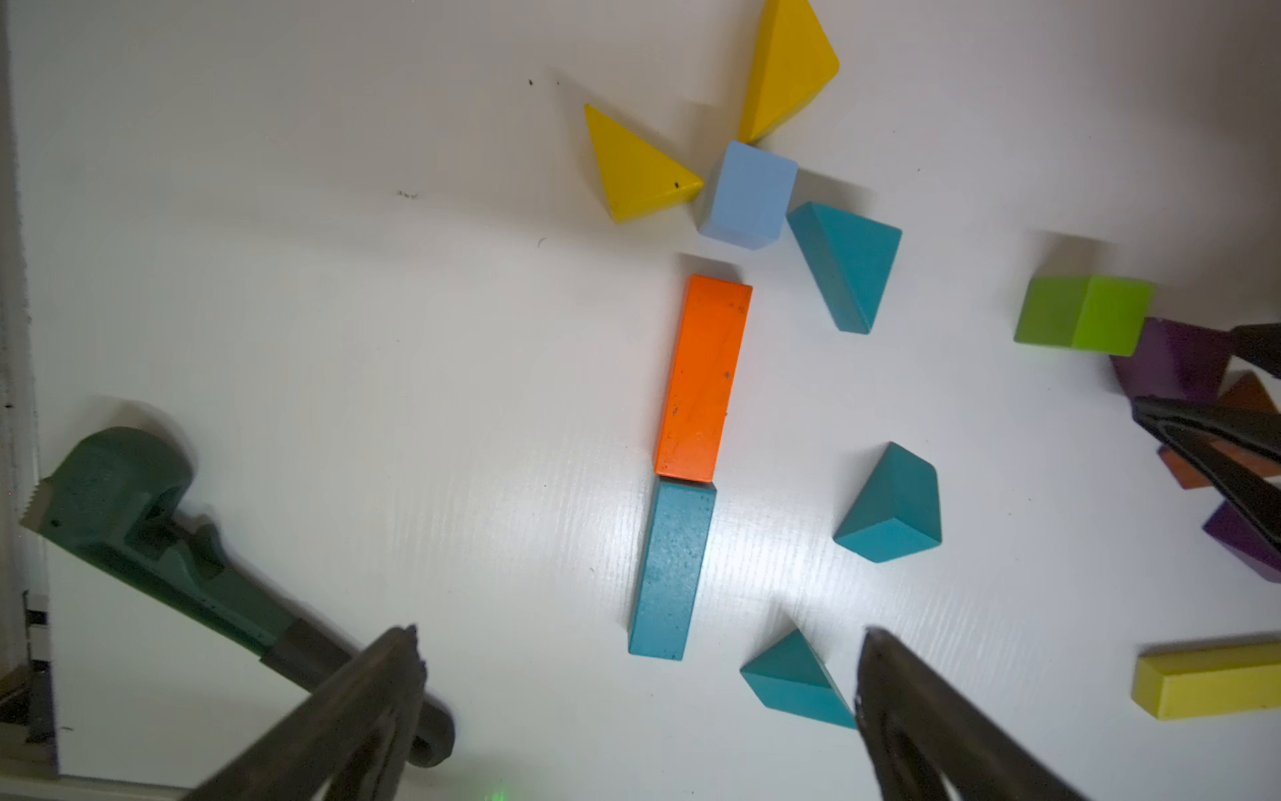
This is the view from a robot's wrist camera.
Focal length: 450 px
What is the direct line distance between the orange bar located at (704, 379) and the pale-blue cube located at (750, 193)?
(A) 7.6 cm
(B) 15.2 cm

A

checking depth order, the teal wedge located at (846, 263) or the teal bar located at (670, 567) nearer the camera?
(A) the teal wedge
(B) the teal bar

A

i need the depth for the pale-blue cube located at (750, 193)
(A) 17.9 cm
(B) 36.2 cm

A

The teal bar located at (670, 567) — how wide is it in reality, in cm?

2.9 cm

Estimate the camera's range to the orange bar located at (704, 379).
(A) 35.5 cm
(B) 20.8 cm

B

